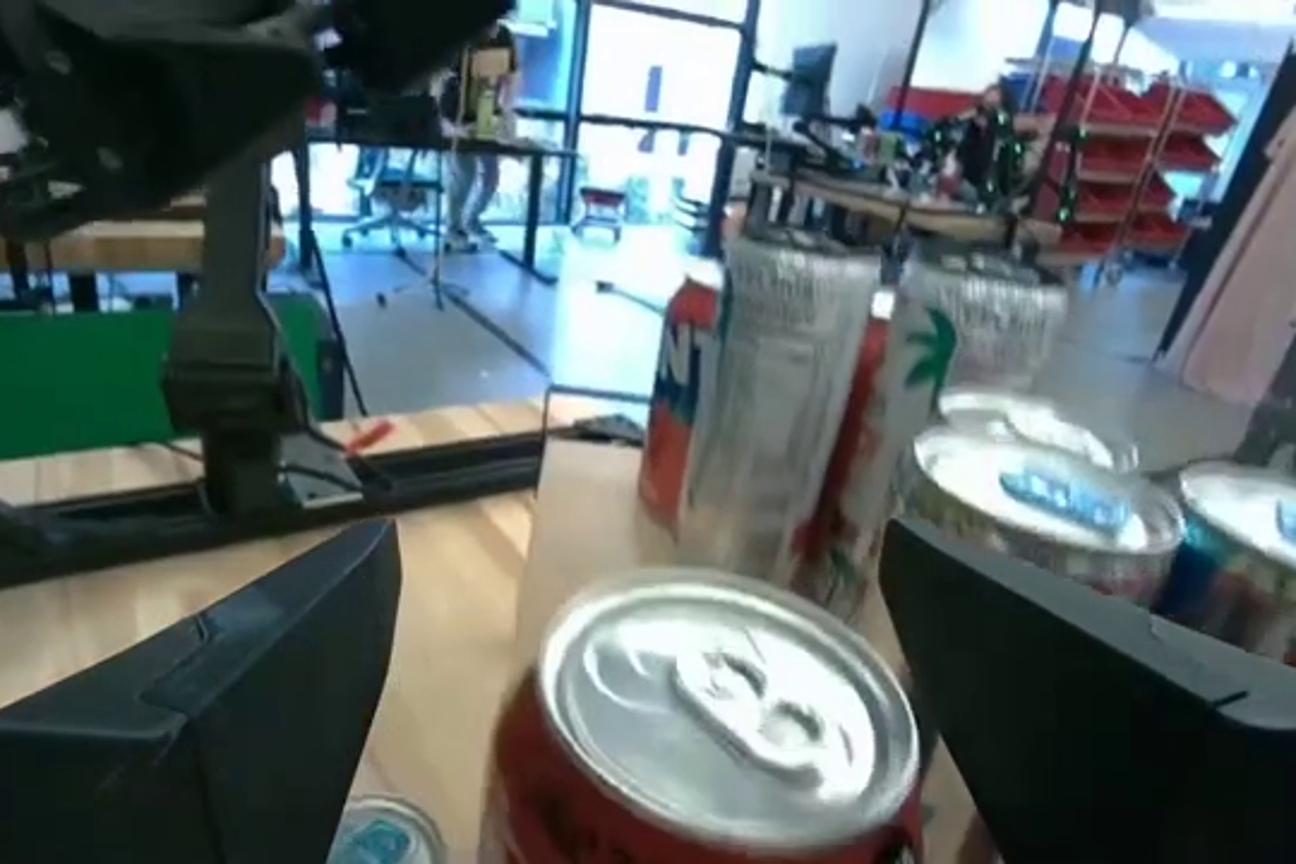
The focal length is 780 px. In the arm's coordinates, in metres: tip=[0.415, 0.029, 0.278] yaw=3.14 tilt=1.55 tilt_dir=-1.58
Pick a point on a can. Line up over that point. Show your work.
Can: at (726, 697)
Going straight down, the gripper lands at: (647, 675)
Error right in the image: about 0.011 m
Error up in the image: about -0.004 m
Image right, in the arm's axes = (cos(yaw), sin(yaw)) = (cos(3.14), sin(3.14)) = (-1.000, 0.002)
Image up, in the arm's axes = (-sin(yaw), cos(yaw)) = (-0.002, -1.000)
Move = error right * image right + error up * image up = 0.011 * (-1.000, 0.002) + (-0.004) * (-0.002, -1.000) = (-0.011, 0.004) m
Target = tip + move = (0.415, 0.029) + (-0.011, 0.004) = (0.404, 0.033) m
Length of the move = sqrt((-0.011)^2 + 0.004^2) = 0.012 m
Lined up before moving (within 0.02 m)? 0.012 < 0.02, so yes
